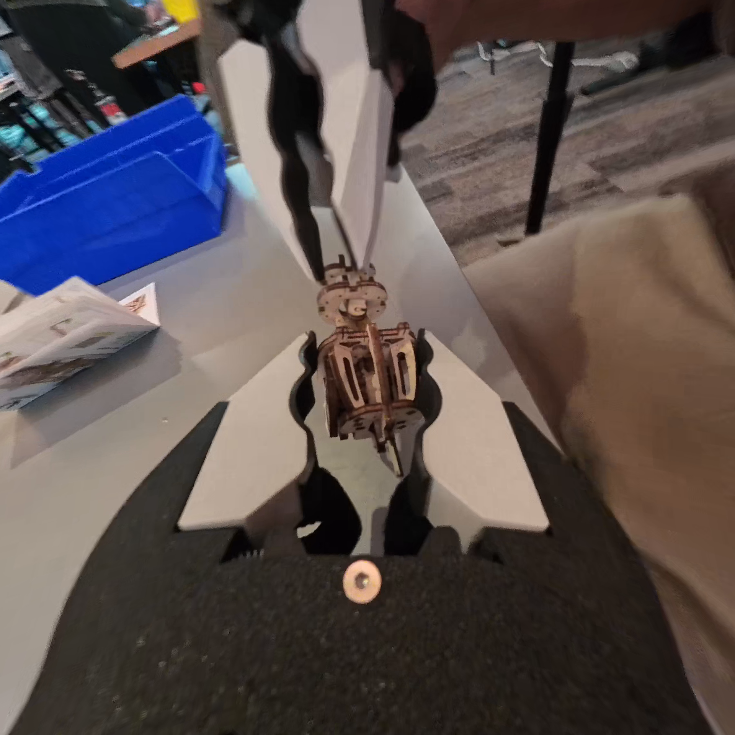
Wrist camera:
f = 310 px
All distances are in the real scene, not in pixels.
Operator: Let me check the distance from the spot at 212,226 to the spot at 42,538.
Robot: 34 cm
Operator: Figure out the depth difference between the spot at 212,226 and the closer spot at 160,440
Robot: 14 cm
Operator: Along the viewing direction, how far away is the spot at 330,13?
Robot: 11 cm
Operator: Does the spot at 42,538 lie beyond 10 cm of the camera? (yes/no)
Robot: yes
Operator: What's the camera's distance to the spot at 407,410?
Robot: 12 cm
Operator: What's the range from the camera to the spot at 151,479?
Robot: 7 cm
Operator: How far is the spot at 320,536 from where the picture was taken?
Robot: 17 cm
